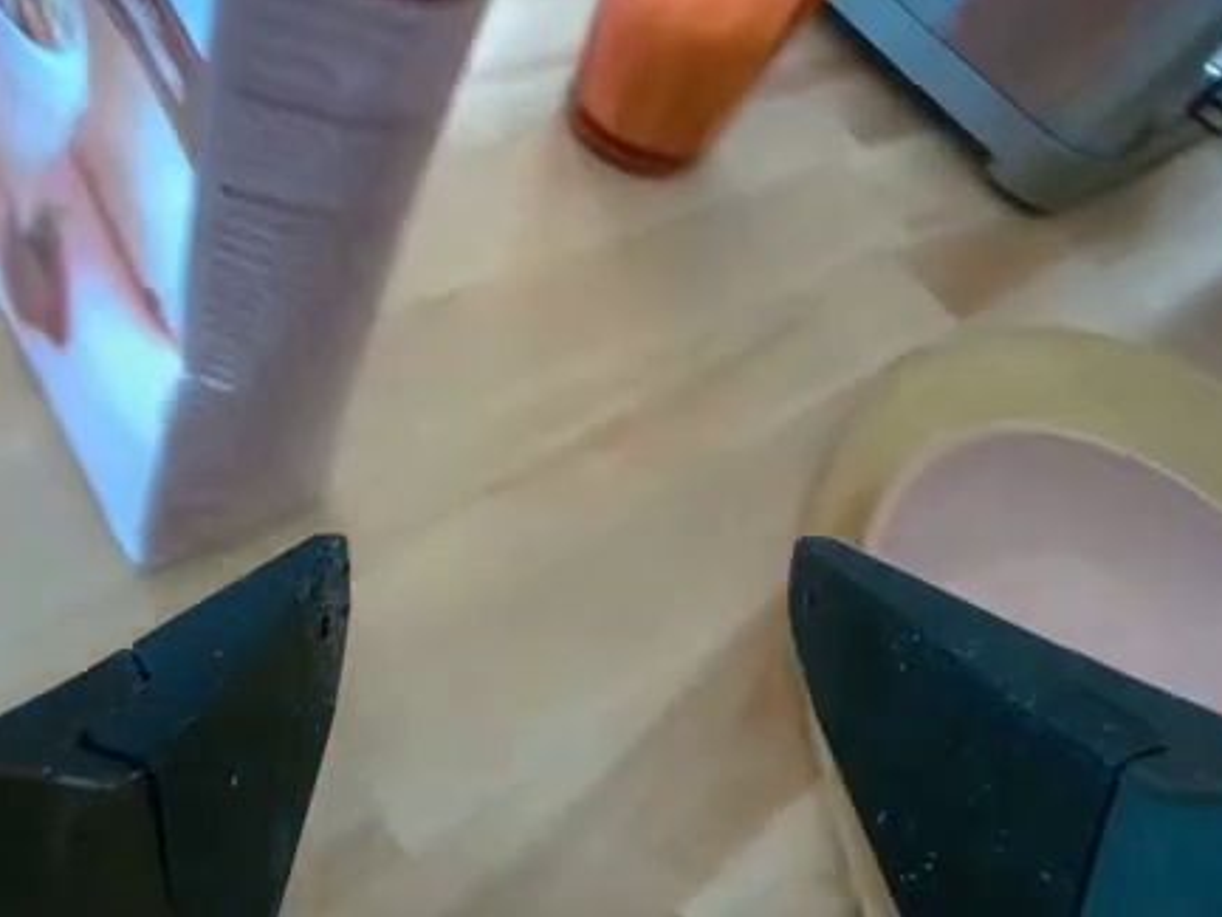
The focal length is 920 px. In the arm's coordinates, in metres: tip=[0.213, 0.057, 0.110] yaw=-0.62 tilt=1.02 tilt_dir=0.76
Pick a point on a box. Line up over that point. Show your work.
Box: at (241, 187)
Spot straight below the gripper: (386, 825)
Error right in the picture ≈ -0.049 m
Error up in the picture ≈ 0.053 m
Picture right, in the arm's axes = (cos(yaw), sin(yaw)) = (cos(-0.62), sin(-0.62)) = (0.814, -0.581)
Picture up, in the arm's axes = (-sin(yaw), cos(yaw)) = (0.581, 0.814)
Move = error right * picture right + error up * picture up = -0.049 * (0.814, -0.581) + 0.053 * (0.581, 0.814) = (-0.009, 0.072) m
Goal = tip + move = (0.213, 0.057) + (-0.009, 0.072) = (0.204, 0.129) m
Length of the move = sqrt((-0.009)^2 + 0.072^2) = 0.073 m
Lined up before the move (within 0.02 m)? 0.073 >= 0.02, so no
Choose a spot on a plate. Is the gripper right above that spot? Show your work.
Plate: at (1118, 582)
Spot straight below the gripper: (386, 825)
Error right in the picture ≈ 0.240 m
Error up in the picture ≈ 0.088 m
Picture right, in the arm's axes = (cos(yaw), sin(yaw)) = (cos(-0.62), sin(-0.62)) = (0.814, -0.581)
Picture up, in the arm's axes = (-sin(yaw), cos(yaw)) = (0.581, 0.814)
Move = error right * picture right + error up * picture up = 0.240 * (0.814, -0.581) + 0.088 * (0.581, 0.814) = (0.246, -0.068) m
Goal = tip + move = (0.213, 0.057) + (0.246, -0.068) = (0.459, -0.011) m
Length of the move = sqrt(0.246^2 + (-0.068)^2) = 0.255 m
Lined up (within 0.02 m)? 0.255 >= 0.02, so no
